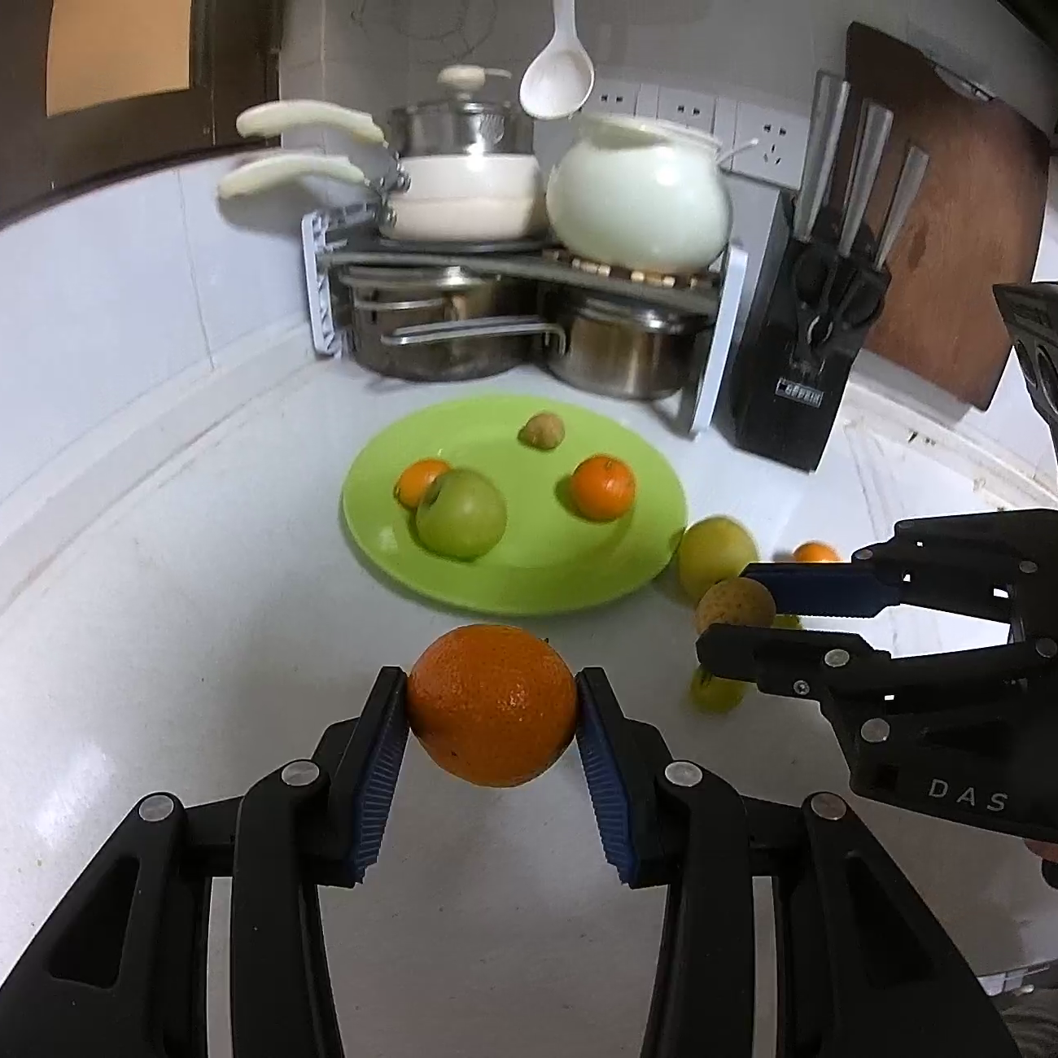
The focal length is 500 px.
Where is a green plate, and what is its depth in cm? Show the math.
Position in the image: (553, 560)
Endpoints: (343, 504), (685, 504)
Apparent span = 685 - 343 = 342 px
True span ≈ 21.9 cm
Depth = focal length · true span / apparent span = 500 · 21.9 / 342 = 32.0 cm
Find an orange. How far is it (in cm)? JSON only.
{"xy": [489, 696], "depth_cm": 10.1}
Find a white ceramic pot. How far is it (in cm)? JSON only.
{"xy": [639, 192], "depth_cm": 28.1}
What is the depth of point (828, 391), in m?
0.335
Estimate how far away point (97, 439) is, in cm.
30.5
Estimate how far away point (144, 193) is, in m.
0.246
